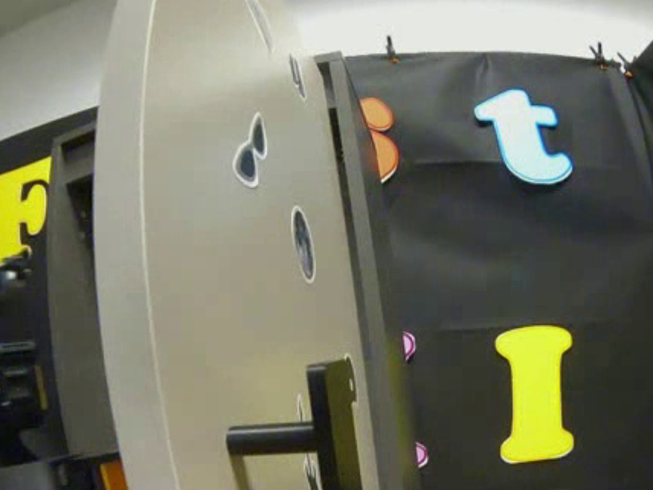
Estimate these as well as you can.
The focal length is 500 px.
Query: How far back from the lens is the spot at x=351, y=0?
Result: 122.5 centimetres
Query: What's the camera's distance to the spot at x=225, y=284?
Result: 16.6 centimetres
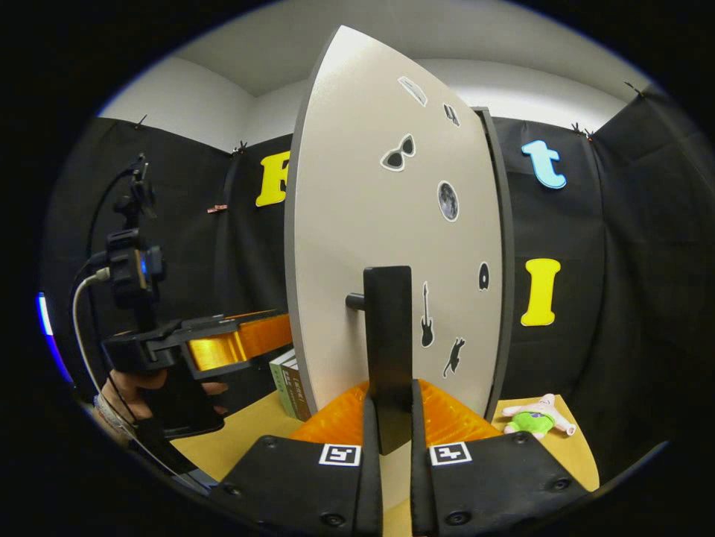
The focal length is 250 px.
Query: How far back from the lens is the books at x=293, y=387?
Result: 37.8 centimetres
Query: What's the camera's distance to the handle at x=388, y=351?
Result: 11.0 centimetres
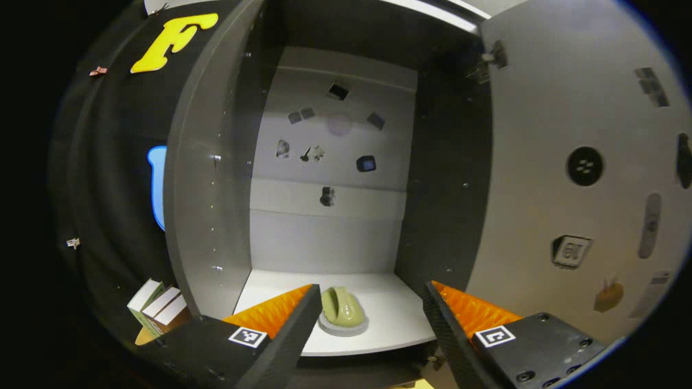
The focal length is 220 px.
Query: How far back from the lens is the cabinet shelf at x=388, y=315?
Result: 31.9 centimetres
Query: What's the camera's distance to the spot at x=347, y=269?
Result: 51.0 centimetres
